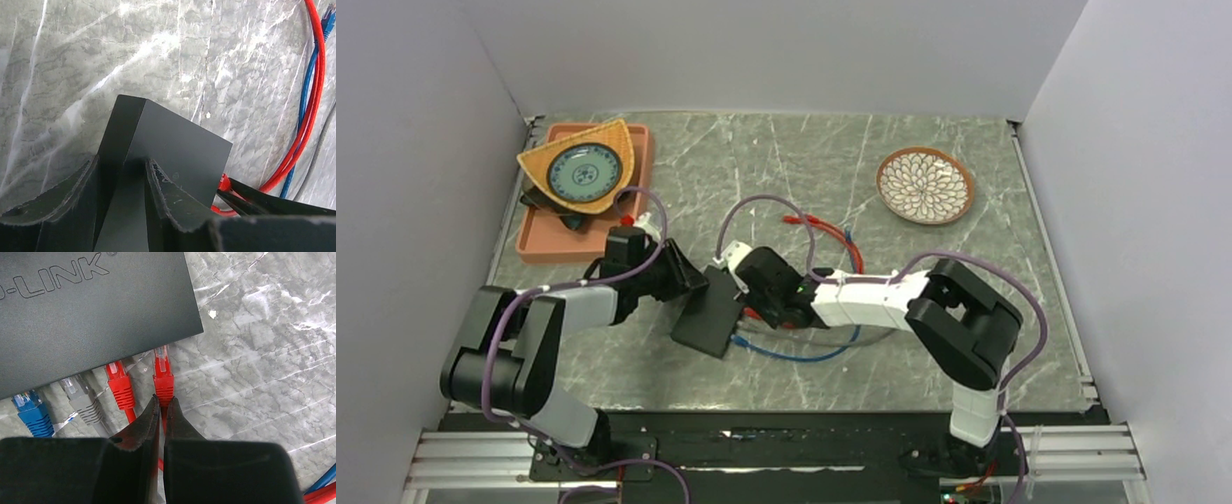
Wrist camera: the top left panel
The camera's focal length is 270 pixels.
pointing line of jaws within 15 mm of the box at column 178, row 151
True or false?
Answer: false
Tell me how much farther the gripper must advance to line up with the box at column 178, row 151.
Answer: Estimated 15 mm.
